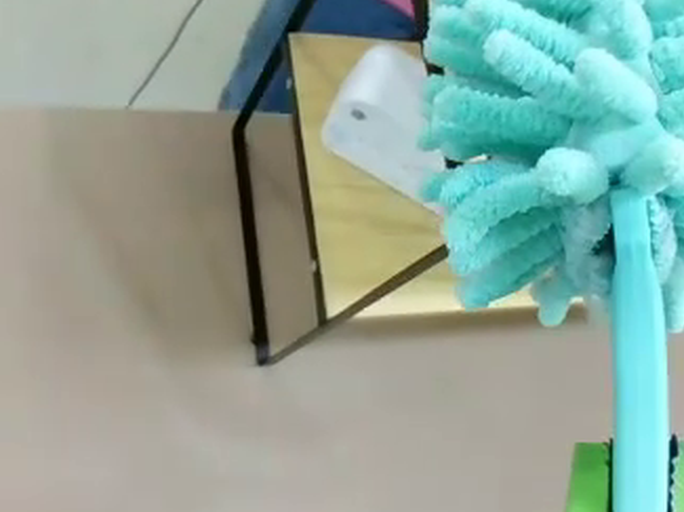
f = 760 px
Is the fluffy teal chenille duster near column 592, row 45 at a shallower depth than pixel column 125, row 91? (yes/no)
yes
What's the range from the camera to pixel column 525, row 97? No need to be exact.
That's 15 cm.
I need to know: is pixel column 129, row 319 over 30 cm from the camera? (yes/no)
yes
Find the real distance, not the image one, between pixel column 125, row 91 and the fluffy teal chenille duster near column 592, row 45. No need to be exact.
Best guess: 159 cm.
